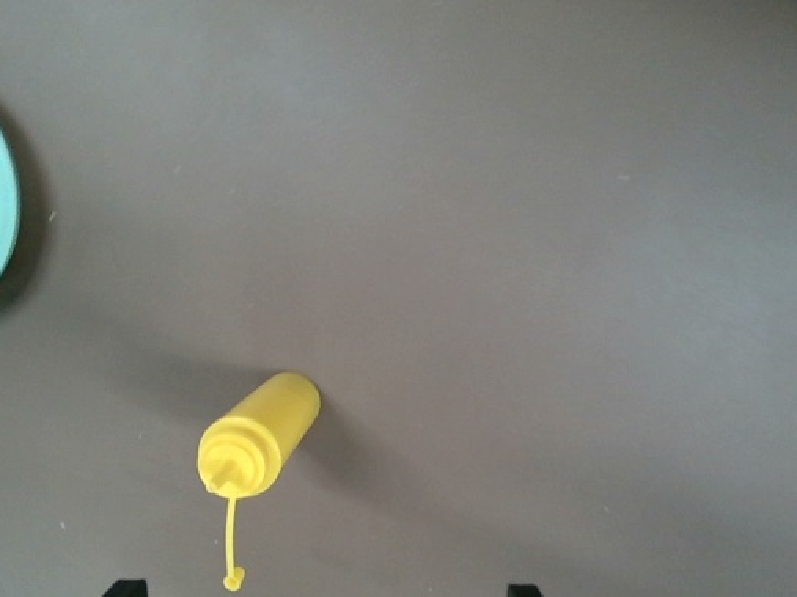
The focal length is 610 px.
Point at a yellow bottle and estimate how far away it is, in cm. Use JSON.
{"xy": [246, 448], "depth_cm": 32.8}
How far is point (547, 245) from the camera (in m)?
0.431
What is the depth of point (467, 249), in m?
0.436
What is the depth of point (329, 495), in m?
0.488
